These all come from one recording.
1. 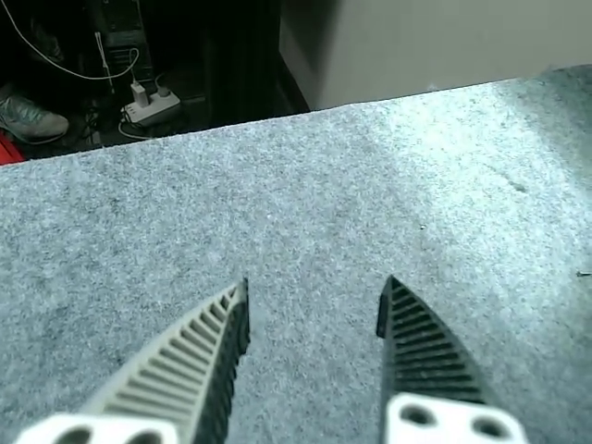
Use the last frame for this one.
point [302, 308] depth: 237 mm
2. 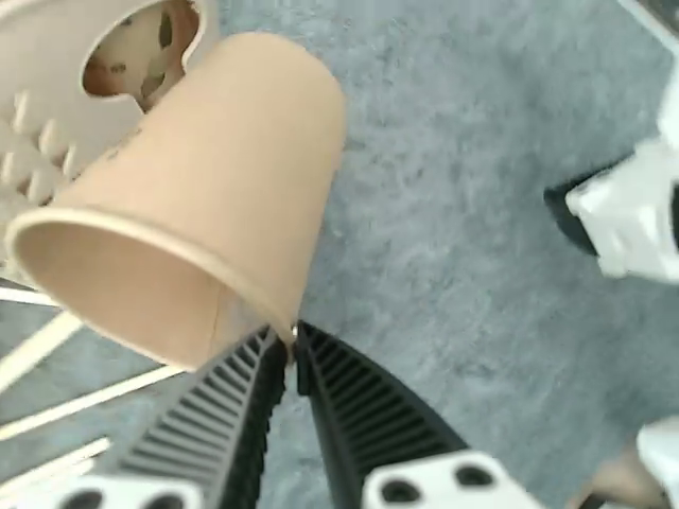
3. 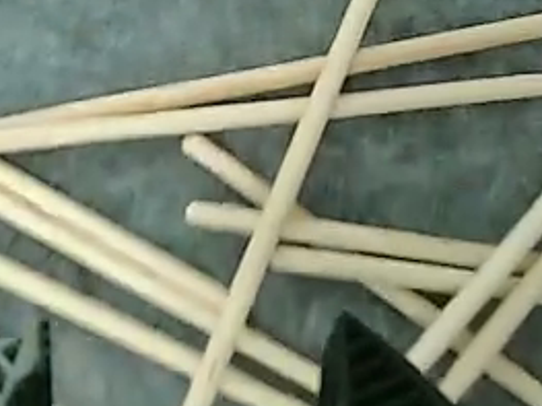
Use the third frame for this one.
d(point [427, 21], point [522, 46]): 21 mm
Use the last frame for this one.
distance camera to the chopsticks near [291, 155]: 197 mm
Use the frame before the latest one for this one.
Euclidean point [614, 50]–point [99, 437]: 327 mm
